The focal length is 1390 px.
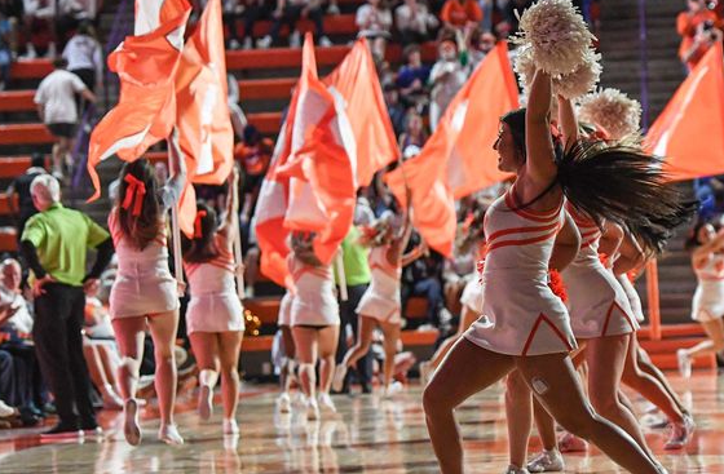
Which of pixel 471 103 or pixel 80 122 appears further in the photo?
pixel 80 122

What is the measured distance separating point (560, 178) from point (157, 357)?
4282mm

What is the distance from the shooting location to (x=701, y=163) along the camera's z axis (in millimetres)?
11828

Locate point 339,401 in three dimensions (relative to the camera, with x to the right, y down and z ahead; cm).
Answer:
(-22, 157, 1330)

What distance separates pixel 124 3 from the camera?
2060cm

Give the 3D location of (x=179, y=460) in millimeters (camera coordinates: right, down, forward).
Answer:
(-1101, 1347, 8380)

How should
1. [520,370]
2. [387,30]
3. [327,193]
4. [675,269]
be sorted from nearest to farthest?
[520,370]
[327,193]
[675,269]
[387,30]

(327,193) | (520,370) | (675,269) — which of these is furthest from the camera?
(675,269)

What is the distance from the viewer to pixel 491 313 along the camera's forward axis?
17.6ft

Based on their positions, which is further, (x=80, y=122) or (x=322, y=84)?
(x=80, y=122)

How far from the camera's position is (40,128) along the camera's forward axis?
19667 mm

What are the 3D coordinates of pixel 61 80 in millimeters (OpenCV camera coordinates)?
(-3958, -2061, 18357)

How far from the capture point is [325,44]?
808 inches

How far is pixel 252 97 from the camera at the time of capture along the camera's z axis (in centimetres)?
1994

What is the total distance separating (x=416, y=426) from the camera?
1005 centimetres

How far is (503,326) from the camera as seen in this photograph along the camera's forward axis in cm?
531

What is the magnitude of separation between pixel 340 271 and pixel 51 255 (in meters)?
3.59

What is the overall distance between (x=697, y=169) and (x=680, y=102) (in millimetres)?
617

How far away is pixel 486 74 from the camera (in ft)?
40.7

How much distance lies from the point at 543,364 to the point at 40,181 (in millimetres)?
5437

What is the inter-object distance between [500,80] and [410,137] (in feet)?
16.6

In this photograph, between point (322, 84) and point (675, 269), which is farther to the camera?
point (675, 269)

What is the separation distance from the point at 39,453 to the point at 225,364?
55.0 inches
